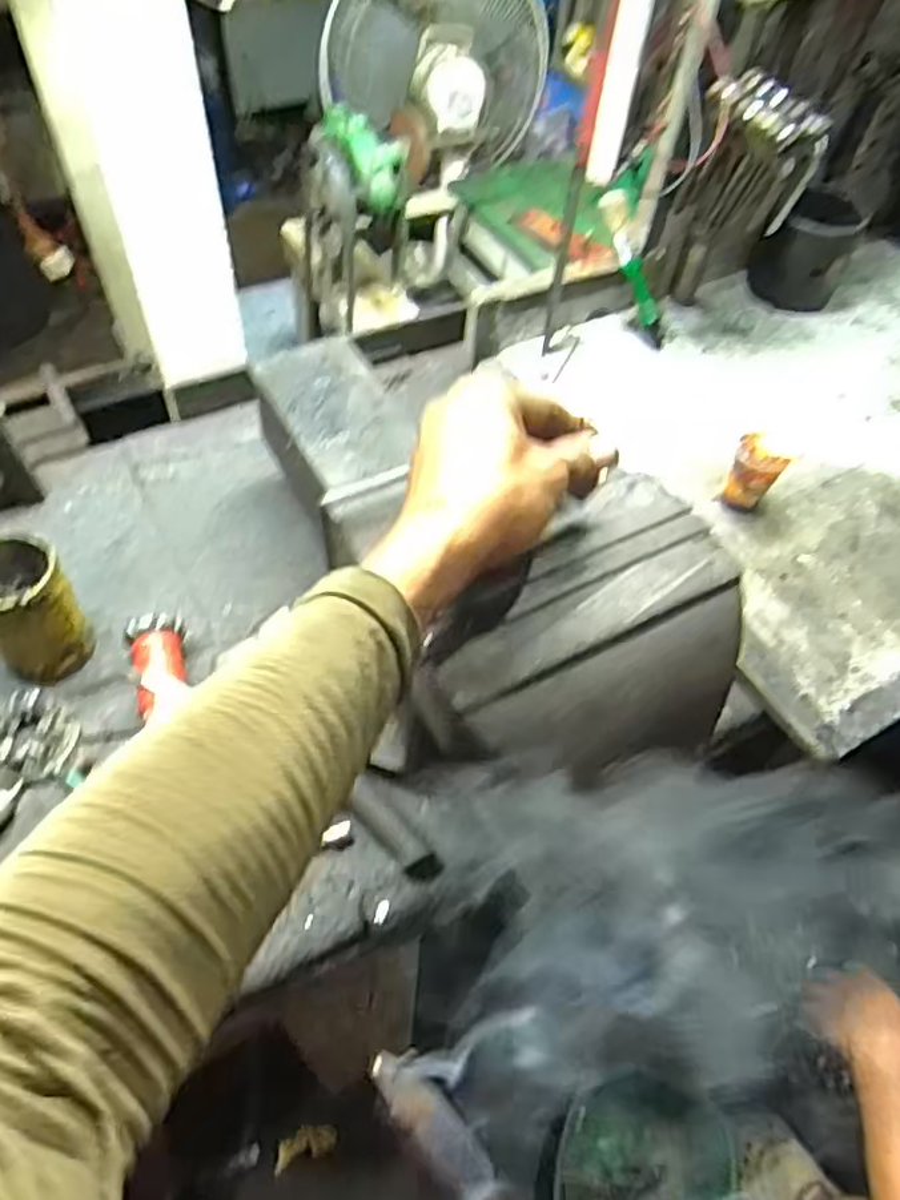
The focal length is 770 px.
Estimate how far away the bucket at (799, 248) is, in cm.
101.0
